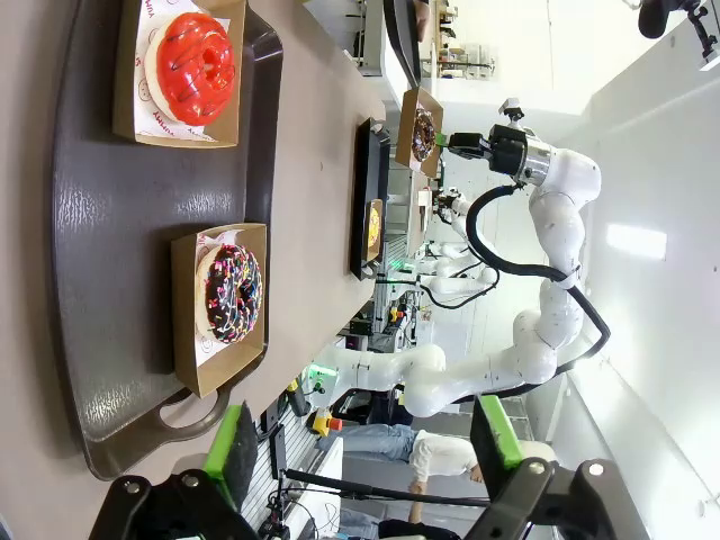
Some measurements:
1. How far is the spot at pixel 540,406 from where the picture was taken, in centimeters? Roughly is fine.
421 centimeters.
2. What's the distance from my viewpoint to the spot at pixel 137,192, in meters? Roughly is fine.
0.27 meters.
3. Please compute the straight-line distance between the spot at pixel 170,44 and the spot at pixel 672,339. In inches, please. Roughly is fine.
105 inches.
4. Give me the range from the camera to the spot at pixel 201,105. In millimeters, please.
276 millimeters.
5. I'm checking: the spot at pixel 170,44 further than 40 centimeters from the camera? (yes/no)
No.
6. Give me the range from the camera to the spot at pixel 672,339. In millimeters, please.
1912 millimeters.
